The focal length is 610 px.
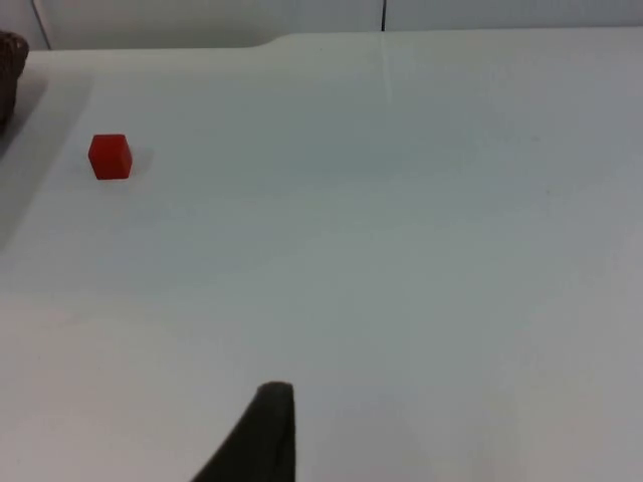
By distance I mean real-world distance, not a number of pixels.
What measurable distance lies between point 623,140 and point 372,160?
0.813 feet

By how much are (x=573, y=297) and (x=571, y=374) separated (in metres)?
0.070

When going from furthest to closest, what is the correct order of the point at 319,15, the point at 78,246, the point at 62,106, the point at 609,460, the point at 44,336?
the point at 319,15 → the point at 62,106 → the point at 78,246 → the point at 44,336 → the point at 609,460

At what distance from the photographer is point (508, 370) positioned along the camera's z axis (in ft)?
1.447

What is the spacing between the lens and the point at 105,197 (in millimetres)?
555

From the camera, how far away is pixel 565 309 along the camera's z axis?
18.67 inches

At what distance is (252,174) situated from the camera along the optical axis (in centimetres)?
57.4

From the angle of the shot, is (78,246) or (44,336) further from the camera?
(78,246)

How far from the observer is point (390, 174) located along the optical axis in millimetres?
574

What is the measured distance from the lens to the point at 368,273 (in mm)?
498

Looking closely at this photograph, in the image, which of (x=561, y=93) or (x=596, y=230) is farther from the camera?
(x=561, y=93)

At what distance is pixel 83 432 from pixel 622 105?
590 millimetres

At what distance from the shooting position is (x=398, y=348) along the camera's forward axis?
452mm

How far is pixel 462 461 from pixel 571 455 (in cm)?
7.1

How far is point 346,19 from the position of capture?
72.7 cm

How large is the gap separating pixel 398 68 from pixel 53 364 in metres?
0.467

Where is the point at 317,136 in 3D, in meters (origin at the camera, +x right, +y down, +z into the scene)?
(-0.002, -0.122, 0.610)

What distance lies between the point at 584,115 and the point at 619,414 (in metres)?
0.334

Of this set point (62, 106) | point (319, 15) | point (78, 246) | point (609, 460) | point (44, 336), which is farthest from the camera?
point (319, 15)

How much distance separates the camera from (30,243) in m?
0.519

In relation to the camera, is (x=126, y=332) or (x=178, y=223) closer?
(x=126, y=332)

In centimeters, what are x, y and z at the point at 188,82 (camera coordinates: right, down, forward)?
(-14.3, -19.1, 66.8)

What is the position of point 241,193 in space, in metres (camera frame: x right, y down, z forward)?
(-0.072, -0.059, 0.558)
